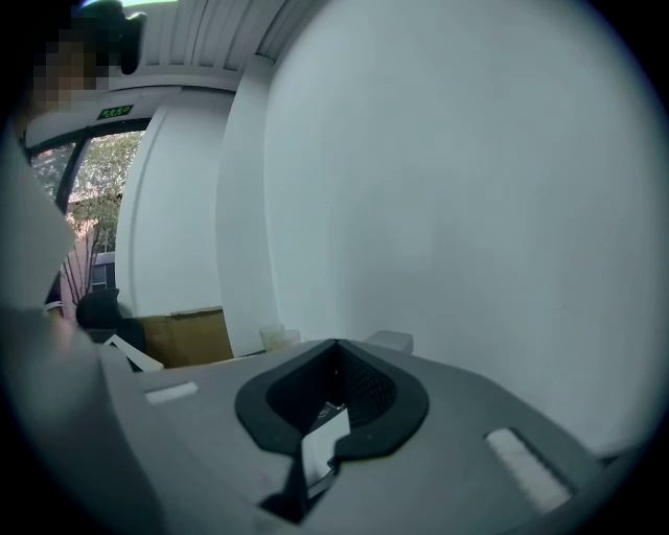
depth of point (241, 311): 50cm.
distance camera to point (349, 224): 25cm.
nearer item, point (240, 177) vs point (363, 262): Point (363, 262).
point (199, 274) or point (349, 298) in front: Point (349, 298).
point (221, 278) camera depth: 47cm.
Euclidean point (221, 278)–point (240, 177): 41cm.
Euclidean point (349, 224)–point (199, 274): 84cm.
